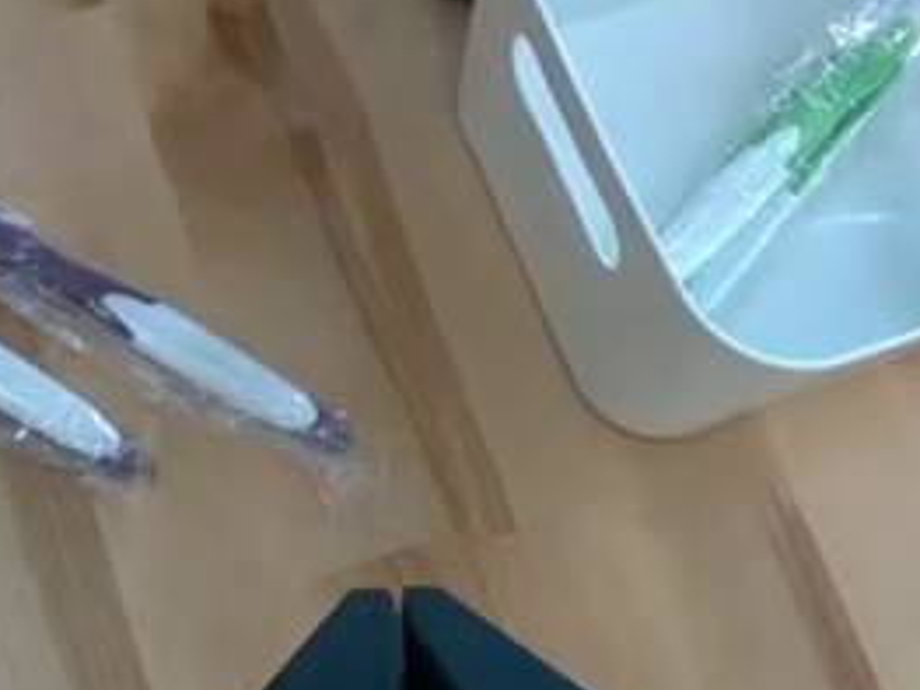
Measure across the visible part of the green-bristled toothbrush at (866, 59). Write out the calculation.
Real size ≈ 2.3 cm
Endpoints: (834, 32), (898, 86)
Size in the image = √((898 − 834)² + (86 − 32)²) = 84 px
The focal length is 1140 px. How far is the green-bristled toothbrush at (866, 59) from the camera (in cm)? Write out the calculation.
Distance from the camera = focal length × real size ÷ size in the image = 1140 × 2.3 ÷ 84 = 31.2 cm
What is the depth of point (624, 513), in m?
0.295
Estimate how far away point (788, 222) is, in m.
0.313
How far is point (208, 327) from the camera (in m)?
0.297
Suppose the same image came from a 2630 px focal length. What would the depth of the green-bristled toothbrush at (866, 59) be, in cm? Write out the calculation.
Distance from the camera = focal length × real size ÷ size in the image = 2630 × 2.3 ÷ 84 = 72.0 cm
